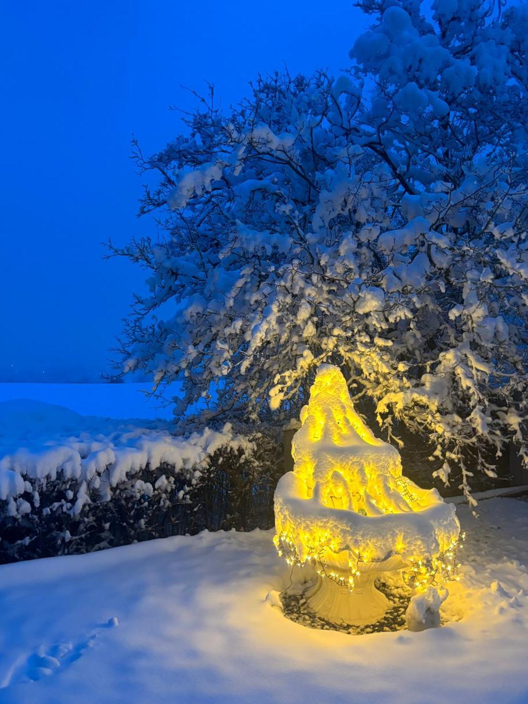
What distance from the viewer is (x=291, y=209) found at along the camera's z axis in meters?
6.41

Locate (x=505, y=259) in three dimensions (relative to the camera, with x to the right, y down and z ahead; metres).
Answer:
(2.09, -0.79, 4.96)

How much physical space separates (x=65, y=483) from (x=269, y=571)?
1.86 meters

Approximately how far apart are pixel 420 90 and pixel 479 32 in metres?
1.90

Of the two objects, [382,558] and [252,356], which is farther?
[252,356]

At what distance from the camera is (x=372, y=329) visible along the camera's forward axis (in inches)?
236

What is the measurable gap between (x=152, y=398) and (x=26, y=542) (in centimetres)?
313

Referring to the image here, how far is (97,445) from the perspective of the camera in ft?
16.7

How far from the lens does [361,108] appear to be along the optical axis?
8.75 metres

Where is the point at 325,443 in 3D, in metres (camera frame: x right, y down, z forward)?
(0.46, 0.69, 4.27)

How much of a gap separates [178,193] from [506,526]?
5.10 meters

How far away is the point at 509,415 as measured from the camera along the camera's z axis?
220 inches

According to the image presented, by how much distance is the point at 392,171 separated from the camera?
7387 mm

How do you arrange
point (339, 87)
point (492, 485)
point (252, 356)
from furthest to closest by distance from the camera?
point (492, 485), point (339, 87), point (252, 356)

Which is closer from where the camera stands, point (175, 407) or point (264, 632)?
point (264, 632)

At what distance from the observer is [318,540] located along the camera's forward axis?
3.80 m

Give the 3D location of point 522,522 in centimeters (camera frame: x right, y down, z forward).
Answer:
(300, 199, 658)

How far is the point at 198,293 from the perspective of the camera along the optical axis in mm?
6579

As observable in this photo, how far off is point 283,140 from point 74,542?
14.5ft

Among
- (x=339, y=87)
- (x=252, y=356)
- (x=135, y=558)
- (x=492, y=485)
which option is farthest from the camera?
(x=492, y=485)

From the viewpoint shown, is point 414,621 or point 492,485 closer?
point 414,621

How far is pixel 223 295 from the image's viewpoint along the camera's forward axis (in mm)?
6351

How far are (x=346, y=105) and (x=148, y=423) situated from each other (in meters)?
4.95
